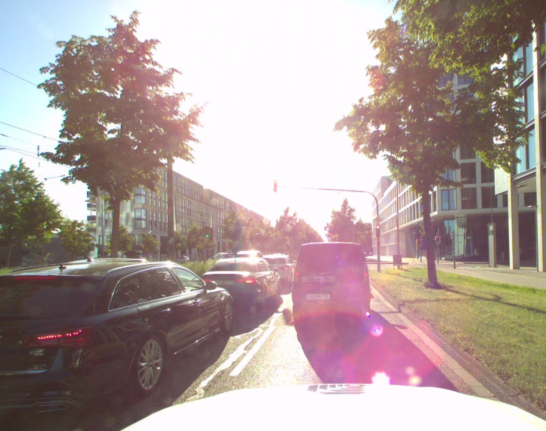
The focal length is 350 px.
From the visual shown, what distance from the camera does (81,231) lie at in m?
47.8

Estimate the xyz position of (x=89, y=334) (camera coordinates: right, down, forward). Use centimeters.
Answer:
(-162, 109, 347)

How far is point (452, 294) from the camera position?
10153 millimetres

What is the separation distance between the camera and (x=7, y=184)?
3919 cm

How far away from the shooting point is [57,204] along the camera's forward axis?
90.3 feet

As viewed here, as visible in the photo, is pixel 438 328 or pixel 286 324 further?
pixel 286 324

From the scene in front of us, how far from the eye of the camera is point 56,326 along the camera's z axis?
332 cm

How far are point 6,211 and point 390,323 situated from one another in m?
40.2

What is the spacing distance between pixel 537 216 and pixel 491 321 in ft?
70.0

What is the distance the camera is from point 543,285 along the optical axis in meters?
13.7

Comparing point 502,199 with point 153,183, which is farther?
point 502,199

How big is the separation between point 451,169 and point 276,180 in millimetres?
12962

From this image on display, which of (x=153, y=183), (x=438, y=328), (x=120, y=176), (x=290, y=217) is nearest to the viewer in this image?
(x=438, y=328)

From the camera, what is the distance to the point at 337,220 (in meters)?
68.6

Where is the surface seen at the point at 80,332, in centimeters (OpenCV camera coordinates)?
(-166, 104, 338)

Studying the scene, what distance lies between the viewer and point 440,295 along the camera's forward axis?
32.9ft

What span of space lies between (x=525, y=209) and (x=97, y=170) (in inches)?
1899

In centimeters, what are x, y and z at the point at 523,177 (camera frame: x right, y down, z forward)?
(1939, -301, 2463)

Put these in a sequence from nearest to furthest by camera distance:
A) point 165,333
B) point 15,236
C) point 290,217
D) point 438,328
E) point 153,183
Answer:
point 165,333
point 438,328
point 153,183
point 15,236
point 290,217

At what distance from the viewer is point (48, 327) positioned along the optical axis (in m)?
3.31

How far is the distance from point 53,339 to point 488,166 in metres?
15.2

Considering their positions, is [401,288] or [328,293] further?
[401,288]

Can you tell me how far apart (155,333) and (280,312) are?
16.9ft
